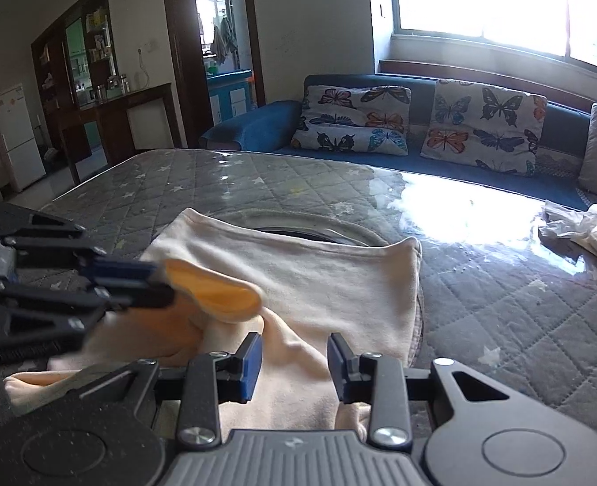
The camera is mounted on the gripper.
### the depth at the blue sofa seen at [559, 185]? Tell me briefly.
It's about 47.1 in away.

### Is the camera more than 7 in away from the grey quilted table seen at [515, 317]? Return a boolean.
true

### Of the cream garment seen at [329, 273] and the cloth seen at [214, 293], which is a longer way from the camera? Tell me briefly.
That would be the cream garment.

